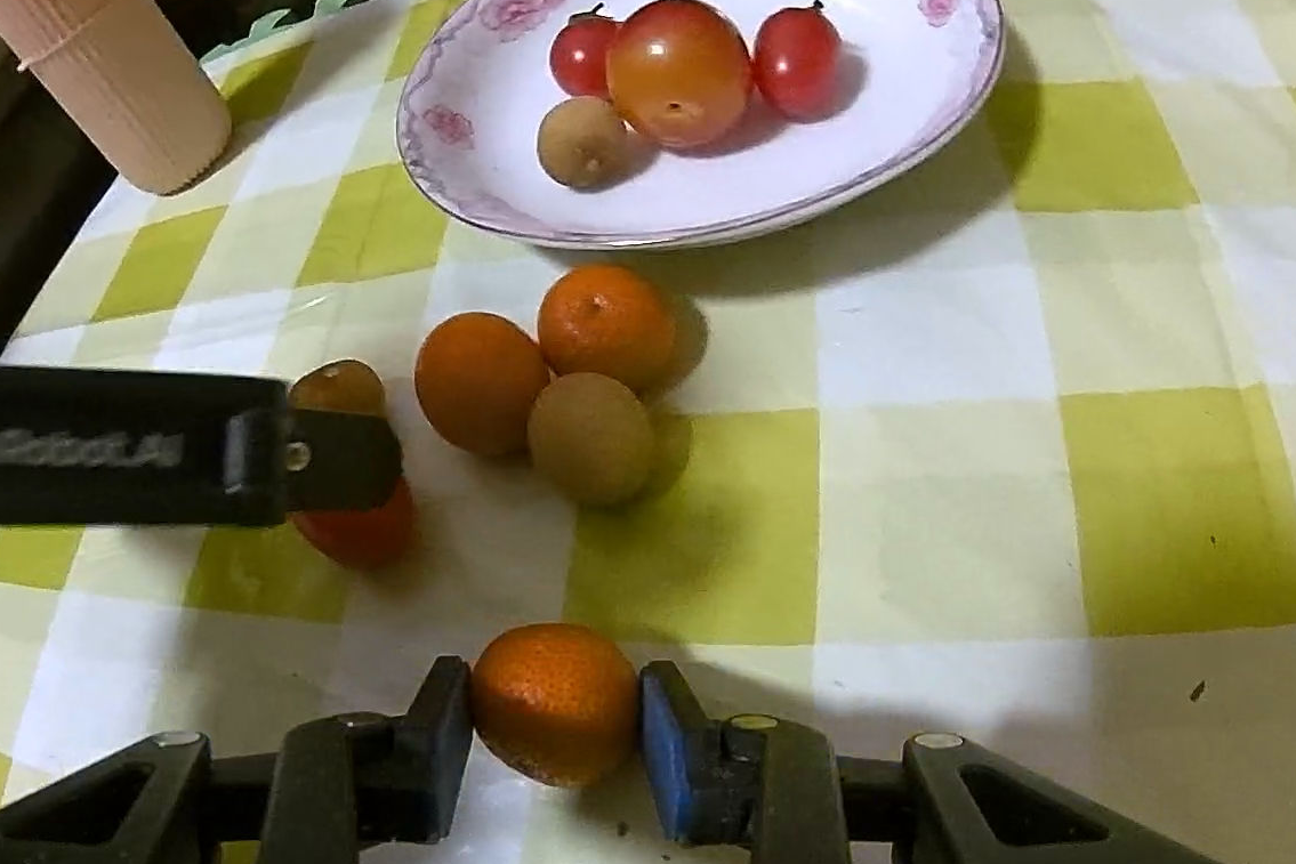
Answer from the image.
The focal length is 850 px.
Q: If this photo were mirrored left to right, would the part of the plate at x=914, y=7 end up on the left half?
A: yes
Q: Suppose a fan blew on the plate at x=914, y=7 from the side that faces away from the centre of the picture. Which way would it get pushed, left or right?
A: left
